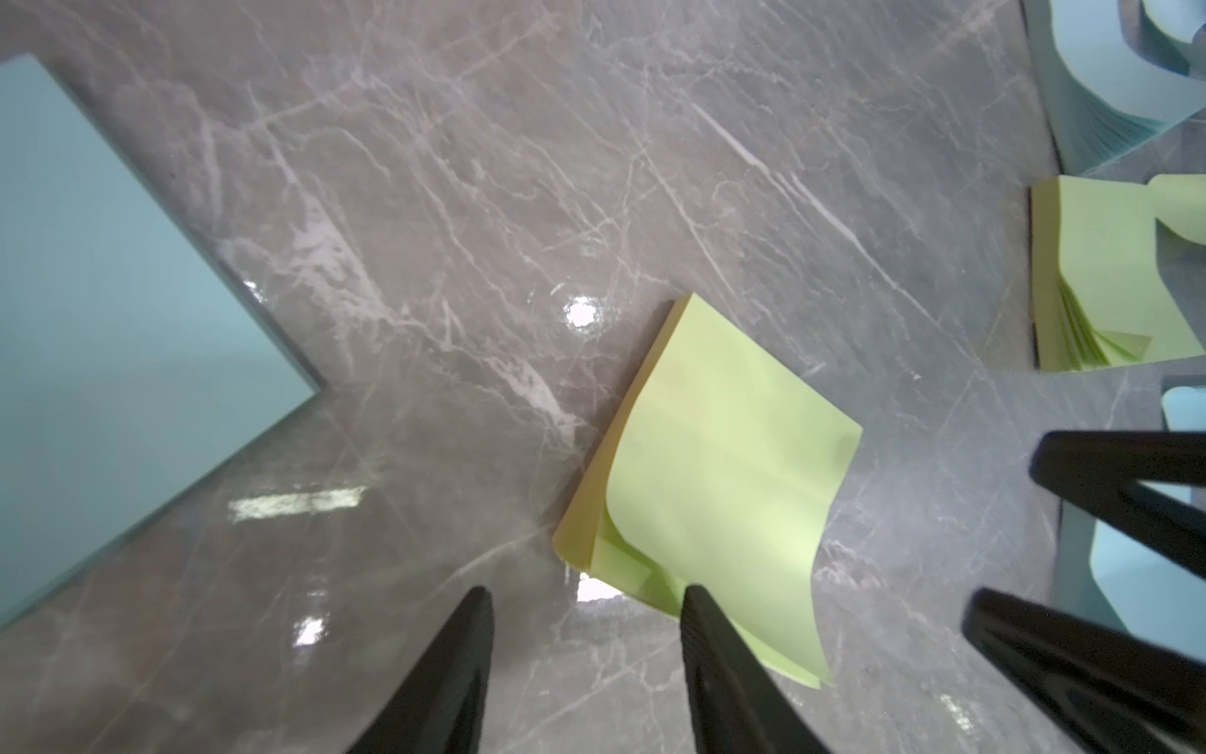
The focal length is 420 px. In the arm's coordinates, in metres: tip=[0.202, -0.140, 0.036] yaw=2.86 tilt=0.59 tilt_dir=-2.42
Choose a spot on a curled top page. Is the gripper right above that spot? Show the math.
Curled top page: at (718, 470)
Going straight down, the gripper lands at: (561, 565)
Error right in the image ≈ 0.043 m
Error up in the image ≈ 0.023 m
Image right, in the arm's axes = (cos(yaw), sin(yaw)) = (cos(2.86), sin(2.86)) = (-0.961, 0.278)
Image up, in the arm's axes = (-sin(yaw), cos(yaw)) = (-0.278, -0.961)
Move = error right · image right + error up · image up = 0.043 · (-0.961, 0.278) + 0.023 · (-0.278, -0.961) = (-0.048, -0.010) m
Goal = tip + move = (0.202, -0.140) + (-0.048, -0.010) = (0.154, -0.150) m
Length of the move = √((-0.048)² + (-0.010)²) = 0.049 m
Lined up (within 0.02 m)? 0.049 ≥ 0.02, so no
